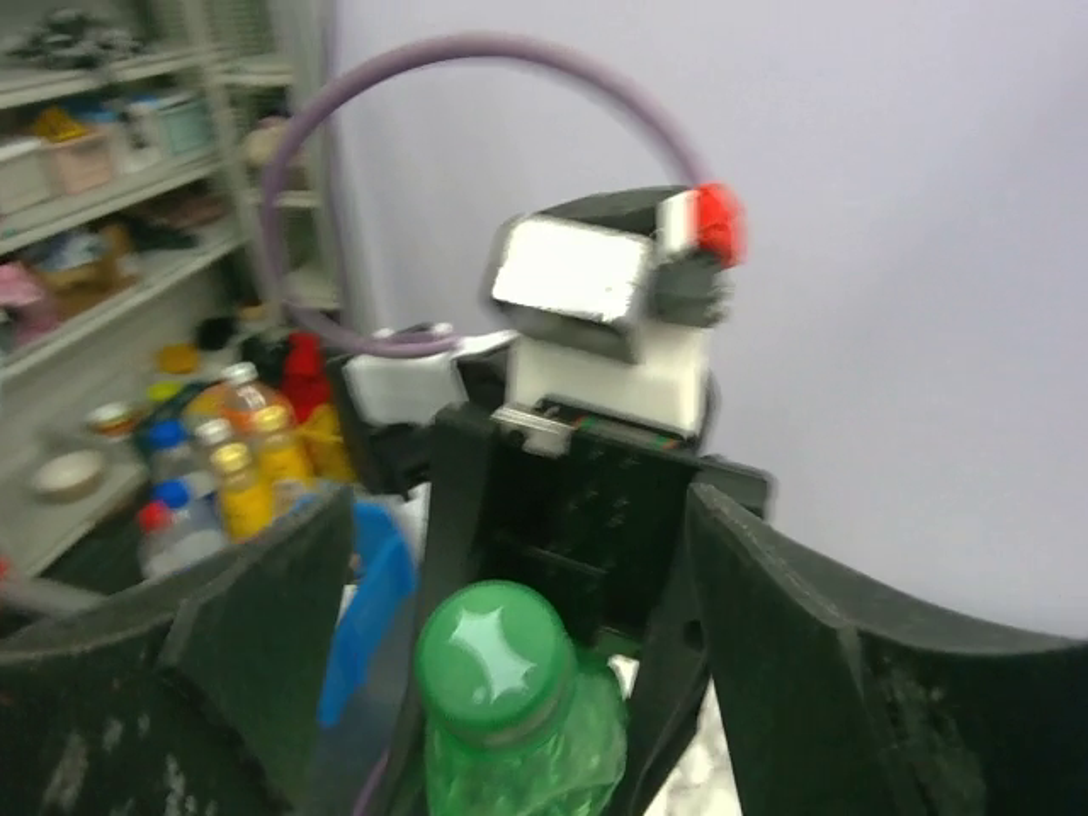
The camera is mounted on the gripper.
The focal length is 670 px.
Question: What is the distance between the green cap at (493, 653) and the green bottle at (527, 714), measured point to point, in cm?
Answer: ~1.3 centimeters

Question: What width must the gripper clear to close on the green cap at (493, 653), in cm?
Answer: Roughly 2.9 centimeters.

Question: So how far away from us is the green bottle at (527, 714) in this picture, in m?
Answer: The green bottle at (527, 714) sits about 0.124 meters away.

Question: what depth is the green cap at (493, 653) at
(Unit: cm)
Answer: Around 12.4 centimeters.

